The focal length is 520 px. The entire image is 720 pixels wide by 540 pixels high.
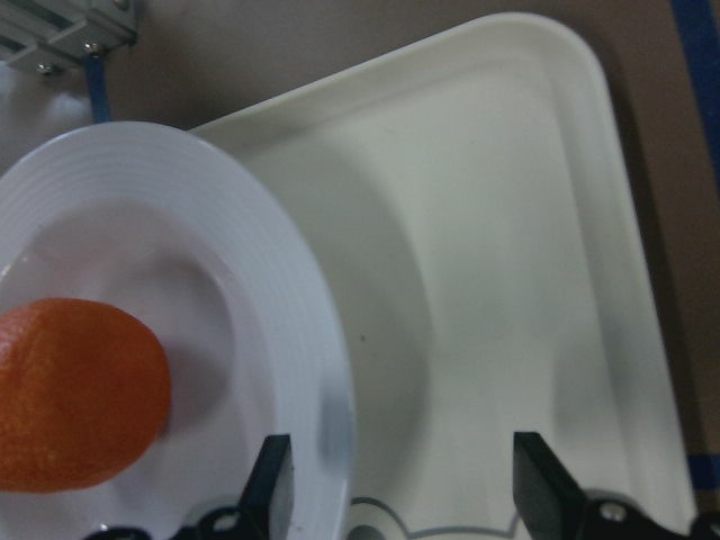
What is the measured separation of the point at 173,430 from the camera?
0.22 metres

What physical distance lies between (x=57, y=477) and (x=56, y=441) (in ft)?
0.04

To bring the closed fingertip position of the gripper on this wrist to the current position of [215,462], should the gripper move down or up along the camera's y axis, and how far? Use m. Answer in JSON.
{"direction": "down", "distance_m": 0.021}

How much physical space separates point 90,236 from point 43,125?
0.10m

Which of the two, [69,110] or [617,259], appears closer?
[617,259]

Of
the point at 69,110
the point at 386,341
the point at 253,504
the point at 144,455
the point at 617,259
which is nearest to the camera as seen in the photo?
the point at 253,504

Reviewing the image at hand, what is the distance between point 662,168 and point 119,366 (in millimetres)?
200

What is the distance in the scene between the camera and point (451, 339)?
0.18 metres

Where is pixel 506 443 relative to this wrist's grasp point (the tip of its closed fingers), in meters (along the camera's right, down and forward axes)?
(0.036, 0.000, 0.014)

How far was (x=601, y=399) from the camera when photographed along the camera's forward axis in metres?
0.16

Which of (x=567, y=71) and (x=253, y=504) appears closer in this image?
(x=253, y=504)

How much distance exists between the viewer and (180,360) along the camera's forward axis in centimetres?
22.2

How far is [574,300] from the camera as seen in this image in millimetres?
169

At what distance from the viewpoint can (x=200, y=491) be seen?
0.715 feet

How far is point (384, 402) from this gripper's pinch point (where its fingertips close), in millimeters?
34

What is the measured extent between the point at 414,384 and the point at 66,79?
0.778ft

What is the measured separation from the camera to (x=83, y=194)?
0.21m

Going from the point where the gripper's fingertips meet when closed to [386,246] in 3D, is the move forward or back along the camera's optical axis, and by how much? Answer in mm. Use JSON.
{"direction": "forward", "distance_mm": 36}

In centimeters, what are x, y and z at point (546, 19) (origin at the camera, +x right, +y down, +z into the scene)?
(5.9, -8.1, 16.8)

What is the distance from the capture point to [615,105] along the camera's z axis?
0.553 feet

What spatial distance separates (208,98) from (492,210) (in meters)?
0.14

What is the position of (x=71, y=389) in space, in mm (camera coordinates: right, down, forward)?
(-100, 41, 180)

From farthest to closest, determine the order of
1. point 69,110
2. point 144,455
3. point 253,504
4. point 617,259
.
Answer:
point 69,110, point 144,455, point 617,259, point 253,504

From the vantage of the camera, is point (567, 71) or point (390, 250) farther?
point (390, 250)

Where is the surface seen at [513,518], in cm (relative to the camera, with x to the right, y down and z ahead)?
(5.0, 8.2, 17.2)

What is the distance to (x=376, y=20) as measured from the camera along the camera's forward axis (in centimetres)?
20.4

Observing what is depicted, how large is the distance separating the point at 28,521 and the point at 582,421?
0.776 feet
